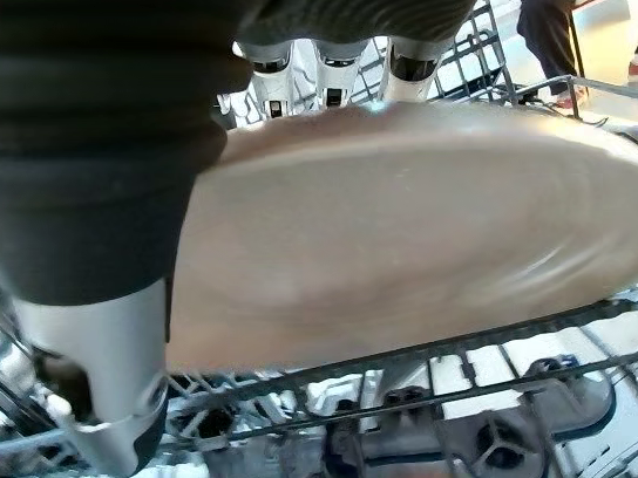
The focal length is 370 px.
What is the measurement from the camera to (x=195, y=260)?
0.092 m

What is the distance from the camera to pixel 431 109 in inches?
3.13

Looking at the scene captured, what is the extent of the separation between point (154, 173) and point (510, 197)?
75mm

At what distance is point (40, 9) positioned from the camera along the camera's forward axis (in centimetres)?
3.6

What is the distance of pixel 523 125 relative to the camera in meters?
0.076

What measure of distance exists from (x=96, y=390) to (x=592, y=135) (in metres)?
0.110

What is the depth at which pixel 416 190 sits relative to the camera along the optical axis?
83mm

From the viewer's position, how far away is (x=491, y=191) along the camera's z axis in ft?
0.278

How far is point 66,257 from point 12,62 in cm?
3.8

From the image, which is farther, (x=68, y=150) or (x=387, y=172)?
(x=387, y=172)

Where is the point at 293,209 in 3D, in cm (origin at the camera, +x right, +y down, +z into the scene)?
(-0.5, -0.7, 8.2)

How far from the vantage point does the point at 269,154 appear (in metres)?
0.072

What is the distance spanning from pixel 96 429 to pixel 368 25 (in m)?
0.098

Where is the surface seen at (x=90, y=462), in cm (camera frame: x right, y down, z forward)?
(-5.3, 5.2, 8.0)

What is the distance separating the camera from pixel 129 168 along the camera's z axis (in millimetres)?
60

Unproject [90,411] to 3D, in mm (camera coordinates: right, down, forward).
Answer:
(-47, 36, 71)

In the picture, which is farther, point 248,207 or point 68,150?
point 248,207

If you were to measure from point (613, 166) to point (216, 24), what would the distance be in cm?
8.0

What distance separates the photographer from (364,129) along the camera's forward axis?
0.075m

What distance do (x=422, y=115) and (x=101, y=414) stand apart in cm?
9.1
